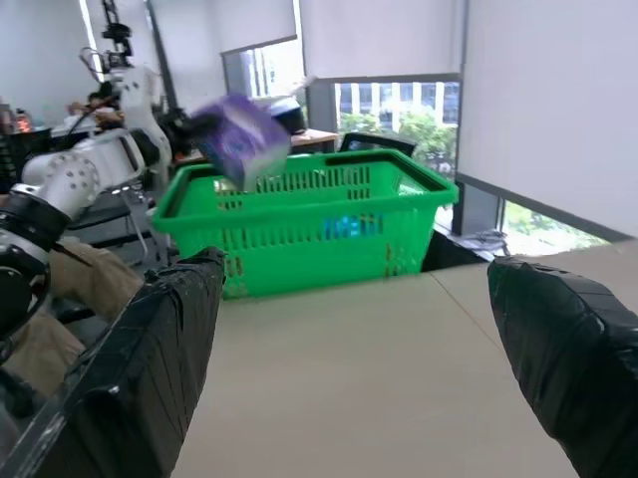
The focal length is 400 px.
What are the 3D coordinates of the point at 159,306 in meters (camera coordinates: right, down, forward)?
(-0.027, 0.012, 0.067)

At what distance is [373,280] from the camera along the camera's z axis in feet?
1.80

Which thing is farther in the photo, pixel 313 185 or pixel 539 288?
pixel 313 185

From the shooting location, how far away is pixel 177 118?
1.552 feet

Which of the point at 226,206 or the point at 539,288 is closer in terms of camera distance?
the point at 539,288

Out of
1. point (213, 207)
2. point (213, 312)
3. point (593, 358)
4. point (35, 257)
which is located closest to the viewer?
point (593, 358)

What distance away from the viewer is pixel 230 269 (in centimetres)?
50.0

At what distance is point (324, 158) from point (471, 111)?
0.49 meters

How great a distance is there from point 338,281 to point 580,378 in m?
0.48

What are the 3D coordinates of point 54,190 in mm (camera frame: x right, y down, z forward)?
(-260, -48, 390)

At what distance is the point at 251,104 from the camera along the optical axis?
1.660ft

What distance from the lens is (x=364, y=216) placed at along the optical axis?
49.5cm

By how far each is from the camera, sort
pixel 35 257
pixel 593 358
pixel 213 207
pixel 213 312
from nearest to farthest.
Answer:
pixel 593 358, pixel 213 312, pixel 35 257, pixel 213 207

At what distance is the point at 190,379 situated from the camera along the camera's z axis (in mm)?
77

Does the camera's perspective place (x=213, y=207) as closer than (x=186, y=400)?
No

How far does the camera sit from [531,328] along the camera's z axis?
0.262 feet

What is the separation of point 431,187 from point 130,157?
38.9 centimetres

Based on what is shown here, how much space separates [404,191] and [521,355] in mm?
605

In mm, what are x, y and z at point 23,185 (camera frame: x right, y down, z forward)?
(-295, -54, 395)

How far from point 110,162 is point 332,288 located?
1.017ft

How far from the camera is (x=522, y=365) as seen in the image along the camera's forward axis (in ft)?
0.28

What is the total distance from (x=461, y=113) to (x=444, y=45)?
0.18m

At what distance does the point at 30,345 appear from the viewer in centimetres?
88.3
